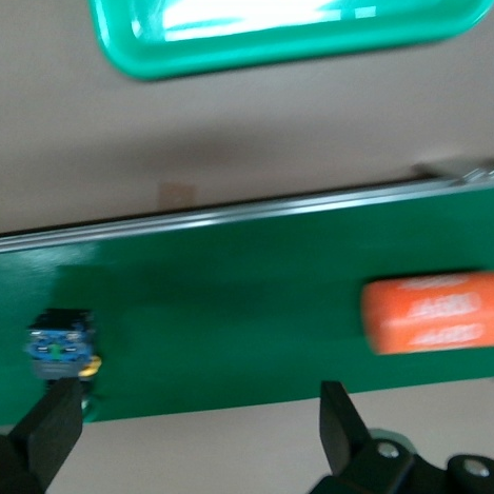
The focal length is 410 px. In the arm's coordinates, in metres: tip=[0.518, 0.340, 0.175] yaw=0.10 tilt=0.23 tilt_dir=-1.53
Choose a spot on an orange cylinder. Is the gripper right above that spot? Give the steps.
Orange cylinder: at (448, 313)
Spot straight below the gripper: (215, 275)
Offset right in the picture: about 0.145 m
Offset up in the picture: about -0.016 m
Picture right, in the arm's axes = (cos(yaw), sin(yaw)) = (cos(0.10), sin(0.10)) = (0.995, 0.100)
Picture up, in the arm's axes = (-sin(yaw), cos(yaw)) = (-0.100, 0.995)
Move = offset right * picture right + offset up * picture up = 0.145 * (0.995, 0.100) + (-0.016) * (-0.100, 0.995) = (0.146, -0.001) m
New position = tip + move = (0.518, 0.340) + (0.146, -0.001) = (0.664, 0.339) m
Length of the move = sqrt(0.146^2 + (-0.001)^2) = 0.146 m
Lined up (within 0.02 m)? 0.146 >= 0.02, so no
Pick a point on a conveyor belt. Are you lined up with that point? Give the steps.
Conveyor belt: at (240, 304)
Spot straight below the gripper: (215, 275)
Offset right in the picture: about 0.016 m
Offset up in the picture: about -0.022 m
Picture right, in the arm's axes = (cos(yaw), sin(yaw)) = (cos(0.10), sin(0.10)) = (0.995, 0.100)
Picture up, in the arm's axes = (-sin(yaw), cos(yaw)) = (-0.100, 0.995)
Move = offset right * picture right + offset up * picture up = 0.016 * (0.995, 0.100) + (-0.022) * (-0.100, 0.995) = (0.018, -0.020) m
New position = tip + move = (0.518, 0.340) + (0.018, -0.020) = (0.536, 0.320) m
Length of the move = sqrt(0.018^2 + (-0.020)^2) = 0.027 m
Lined up (within 0.02 m)? 0.027 >= 0.02, so no
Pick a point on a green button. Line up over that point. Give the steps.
Green button: at (61, 346)
Spot straight below the gripper: (215, 275)
Offset right in the picture: about -0.103 m
Offset up in the picture: about -0.043 m
Picture right, in the arm's axes = (cos(yaw), sin(yaw)) = (cos(0.10), sin(0.10)) = (0.995, 0.100)
Picture up, in the arm's axes = (-sin(yaw), cos(yaw)) = (-0.100, 0.995)
Move = offset right * picture right + offset up * picture up = -0.103 * (0.995, 0.100) + (-0.043) * (-0.100, 0.995) = (-0.098, -0.053) m
New position = tip + move = (0.518, 0.340) + (-0.098, -0.053) = (0.420, 0.287) m
Length of the move = sqrt((-0.098)^2 + (-0.053)^2) = 0.111 m
Lined up before the move (within 0.02 m)? 0.111 >= 0.02, so no
